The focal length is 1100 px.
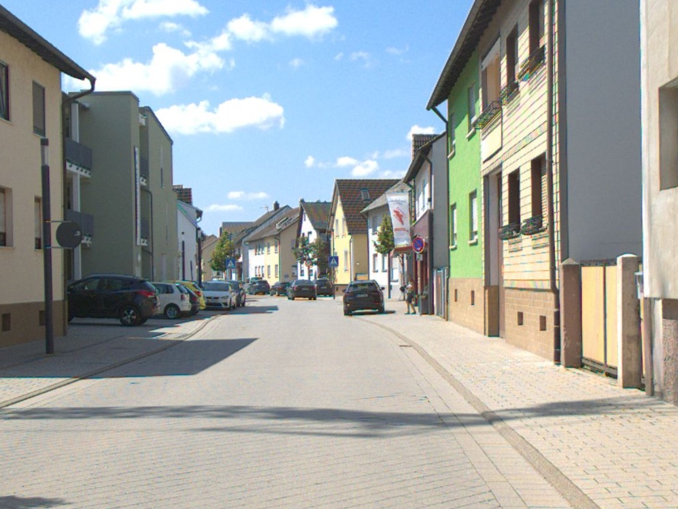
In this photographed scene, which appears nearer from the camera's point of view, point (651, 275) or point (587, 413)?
point (587, 413)

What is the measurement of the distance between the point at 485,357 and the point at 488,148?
25.7 ft

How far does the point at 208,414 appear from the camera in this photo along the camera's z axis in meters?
12.2

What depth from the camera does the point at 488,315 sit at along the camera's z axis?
1110 inches

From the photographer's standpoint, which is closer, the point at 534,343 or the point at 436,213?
the point at 534,343

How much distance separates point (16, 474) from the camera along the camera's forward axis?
8549 millimetres

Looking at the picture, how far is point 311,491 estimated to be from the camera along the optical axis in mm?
7749

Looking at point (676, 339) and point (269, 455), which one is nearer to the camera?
point (269, 455)

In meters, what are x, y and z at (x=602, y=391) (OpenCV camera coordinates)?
(3.34, 1.65, 13.83)

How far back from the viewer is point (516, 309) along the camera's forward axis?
23271mm

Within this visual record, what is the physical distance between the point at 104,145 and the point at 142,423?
1726 inches

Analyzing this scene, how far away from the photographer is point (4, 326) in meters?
26.0

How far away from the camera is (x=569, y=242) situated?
18.2m

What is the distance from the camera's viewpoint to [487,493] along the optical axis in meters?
7.70

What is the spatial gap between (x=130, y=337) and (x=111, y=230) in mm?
24395

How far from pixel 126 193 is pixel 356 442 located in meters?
45.2

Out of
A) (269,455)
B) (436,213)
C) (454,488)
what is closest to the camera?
(454,488)

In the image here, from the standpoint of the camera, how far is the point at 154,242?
59364mm

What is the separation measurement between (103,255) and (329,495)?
156 ft

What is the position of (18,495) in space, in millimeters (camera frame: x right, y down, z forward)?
(-2267, 1624, 7726)

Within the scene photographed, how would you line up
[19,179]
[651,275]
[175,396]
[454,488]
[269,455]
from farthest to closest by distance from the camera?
[19,179]
[175,396]
[651,275]
[269,455]
[454,488]

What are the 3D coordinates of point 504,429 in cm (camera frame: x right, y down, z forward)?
(167, 168, 1102)

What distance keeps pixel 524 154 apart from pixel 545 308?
3.26 meters
